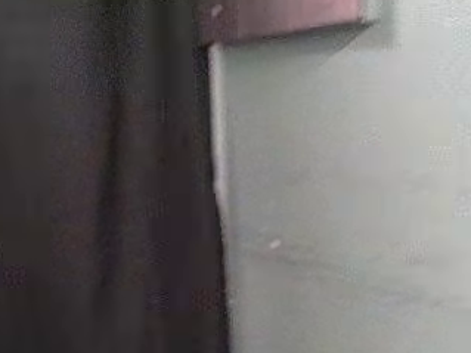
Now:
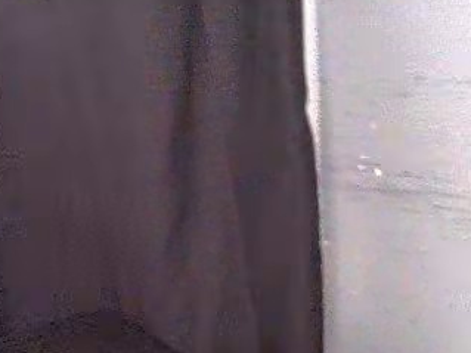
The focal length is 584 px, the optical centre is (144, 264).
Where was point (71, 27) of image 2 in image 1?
[10, 109]
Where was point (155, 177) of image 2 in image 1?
[84, 242]
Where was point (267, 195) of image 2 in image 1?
[184, 259]
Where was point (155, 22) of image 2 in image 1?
[86, 107]
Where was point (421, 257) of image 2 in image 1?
[314, 318]
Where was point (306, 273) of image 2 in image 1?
[218, 329]
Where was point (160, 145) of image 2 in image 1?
[88, 214]
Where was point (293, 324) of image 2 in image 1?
out of view
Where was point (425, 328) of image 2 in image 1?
out of view
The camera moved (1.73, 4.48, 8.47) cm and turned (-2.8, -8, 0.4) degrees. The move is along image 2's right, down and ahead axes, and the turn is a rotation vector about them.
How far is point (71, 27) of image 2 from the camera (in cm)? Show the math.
Match in image 1: (10, 109)
Lens distortion: small
Without the rotation = (10, 109) rotated by (2.8, 8, -0.4) degrees = (91, 82)
Parallax in y = 82 - 27 = 55 px
Pixels from centre = 82 - 264 = -182 px
Depth = (focal length × move down - pixels from centre × move ahead) / parallax = (584 × 4.48 - (-182) × 8.47) / 55 = (2616.32 - (-1541.54)) / 55 = 4157.86 / 55 = 75.6 cm
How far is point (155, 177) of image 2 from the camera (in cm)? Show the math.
Match in image 1: (84, 242)
Lens distortion: small
Without the rotation = (84, 242) rotated by (2.8, 8, -0.4) degrees = (165, 214)
Parallax in y = 214 - 177 = 37 px
Pixels from centre = 214 - 264 = -50 px
Depth = (focal length × move down - pixels from centre × move ahead) / parallax = (584 × 4.48 - (-50) × 8.47) / 37 = (2616.32 - (-423.5)) / 37 = 3039.82 / 37 = 82.2 cm
